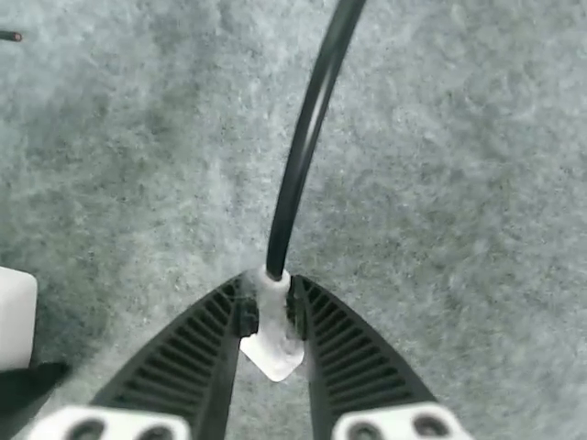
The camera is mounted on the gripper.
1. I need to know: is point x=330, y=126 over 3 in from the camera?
Yes
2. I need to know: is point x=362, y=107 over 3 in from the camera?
Yes
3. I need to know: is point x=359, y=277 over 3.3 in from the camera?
Yes
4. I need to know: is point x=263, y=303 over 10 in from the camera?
No
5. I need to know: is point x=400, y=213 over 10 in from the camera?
No
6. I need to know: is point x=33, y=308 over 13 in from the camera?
No
